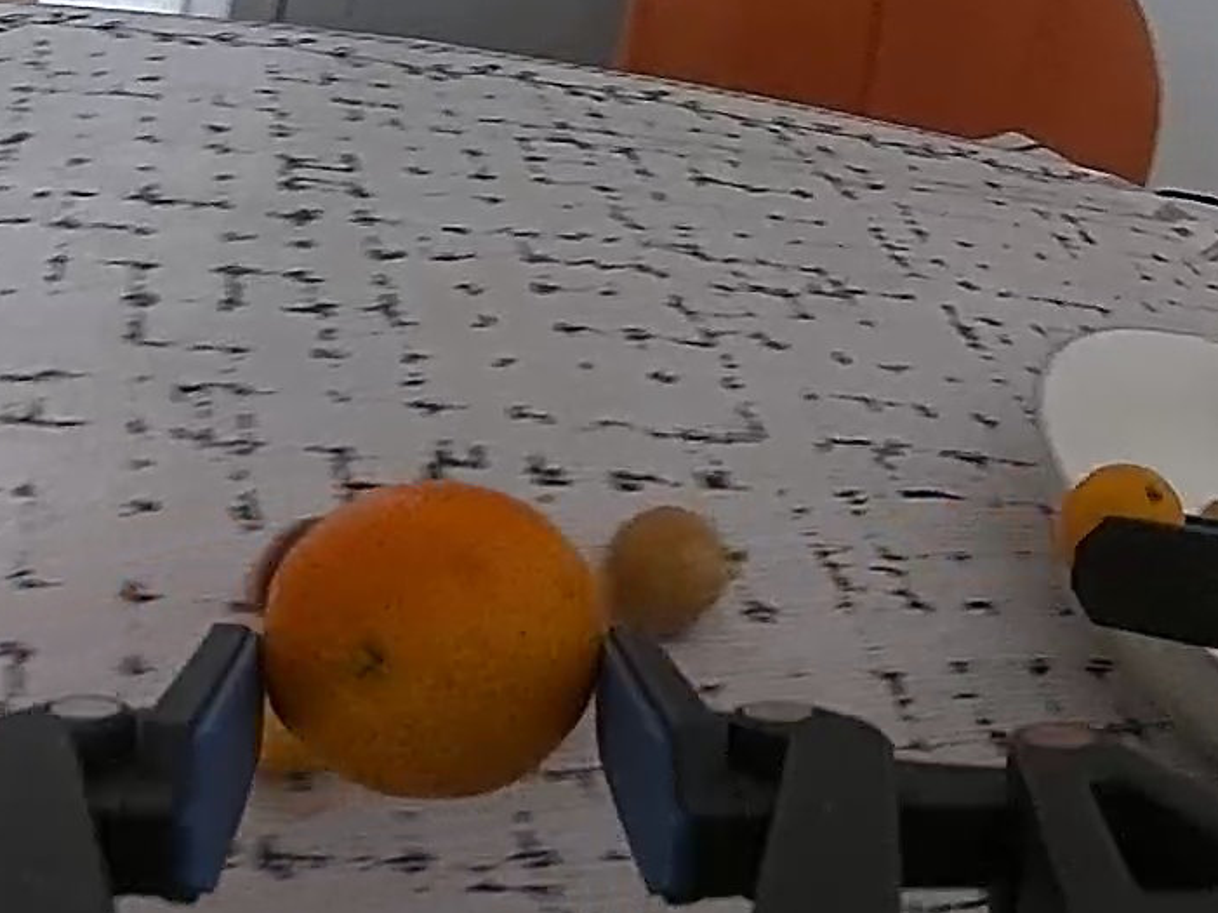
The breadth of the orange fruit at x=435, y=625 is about 4 cm.
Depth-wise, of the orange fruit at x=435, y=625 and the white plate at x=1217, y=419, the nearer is the orange fruit.
